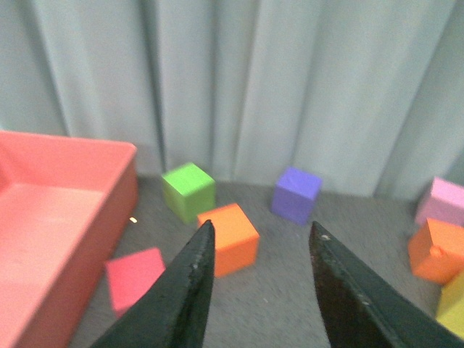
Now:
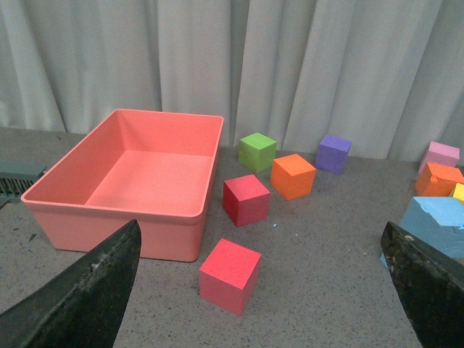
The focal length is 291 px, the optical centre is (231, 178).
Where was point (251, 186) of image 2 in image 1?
[146, 273]
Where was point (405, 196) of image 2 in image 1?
[392, 265]
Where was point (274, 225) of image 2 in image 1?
hidden
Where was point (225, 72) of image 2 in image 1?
[143, 77]
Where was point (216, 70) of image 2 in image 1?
[130, 75]
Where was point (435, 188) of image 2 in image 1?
[437, 263]
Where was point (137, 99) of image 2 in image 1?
[30, 112]
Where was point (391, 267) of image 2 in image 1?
on the gripper
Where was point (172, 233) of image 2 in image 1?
out of view
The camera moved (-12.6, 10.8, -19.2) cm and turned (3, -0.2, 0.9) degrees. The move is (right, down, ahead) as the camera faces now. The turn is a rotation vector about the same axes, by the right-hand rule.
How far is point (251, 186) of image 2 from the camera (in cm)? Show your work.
Match in image 1: (146, 273)
Lens distortion: small
Corrected for the turn = (146, 273) rotated by (-3, 0.2, -0.9) degrees = (147, 291)
Shift in y = 291 - 186 = 105 px
Pixels from centre = 291 - 178 = 113 px
Depth = (focal length · move down - pixels from centre · move ahead) / shift = (291 · 10.8 - 113 · (-19.2)) / 105 = (3142.8 - (-2169.6)) / 105 = 5312.4 / 105 = 50.6 cm
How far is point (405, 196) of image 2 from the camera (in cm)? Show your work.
Match in image 1: (392, 265)
Lens distortion: small
Corrected for the turn = (392, 265) rotated by (-3, 0.2, -0.9) degrees = (398, 279)
Shift in y = 279 - 196 = 83 px
Pixels from centre = 279 - 178 = 101 px
Depth = (focal length · move down - pixels from centre · move ahead) / shift = (291 · 10.8 - 101 · (-19.2)) / 83 = (3142.8 - (-1939.2)) / 83 = 5082 / 83 = 61.2 cm
